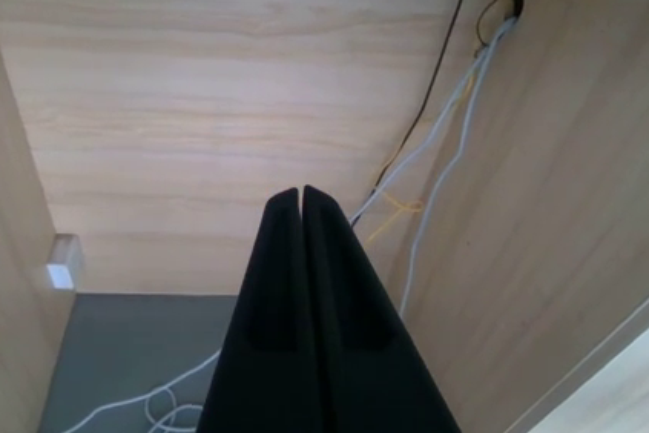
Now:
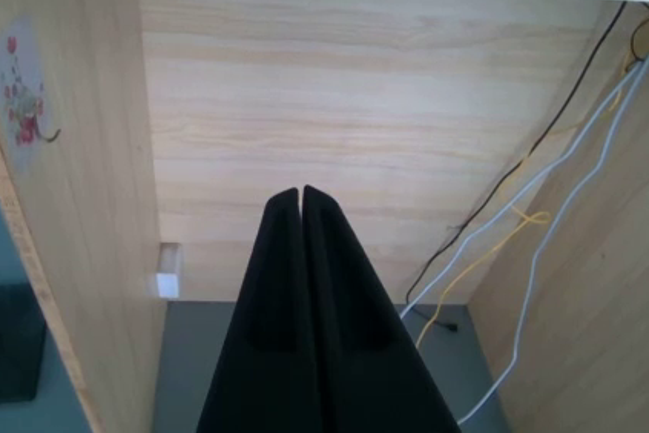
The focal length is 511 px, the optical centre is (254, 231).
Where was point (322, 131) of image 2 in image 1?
[193, 120]
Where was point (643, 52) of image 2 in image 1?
[488, 38]
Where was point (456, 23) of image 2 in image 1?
[303, 11]
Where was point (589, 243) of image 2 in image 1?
[460, 231]
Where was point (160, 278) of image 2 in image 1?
[52, 270]
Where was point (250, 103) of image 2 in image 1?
[115, 93]
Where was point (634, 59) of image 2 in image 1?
[481, 45]
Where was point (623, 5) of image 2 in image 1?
out of view
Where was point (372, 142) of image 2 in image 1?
[245, 131]
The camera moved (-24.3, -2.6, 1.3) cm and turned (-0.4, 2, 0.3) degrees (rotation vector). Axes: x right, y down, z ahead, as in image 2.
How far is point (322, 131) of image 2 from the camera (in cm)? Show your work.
Match in image 1: (193, 120)
Lens distortion: small
With the camera's turn undone = (193, 120) rotated by (0.4, -2, -0.3) degrees = (174, 116)
Disparity in x = 174 − 322 = -148 px
Pixels from centre = 174 − 254 = -80 px
Depth = (focal length × move right − pixels from centre × move ahead) ÷ disparity = (511 × (-24.3) − (-80) × 1.3) ÷ (-148) = (-12417.3 − (-104)) ÷ (-148) = -12313.3 ÷ (-148) = 83.2 cm
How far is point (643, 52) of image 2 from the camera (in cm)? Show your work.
Match in image 1: (488, 38)
Lens distortion: too large to triangulate
Depth ≈ 70.8 cm
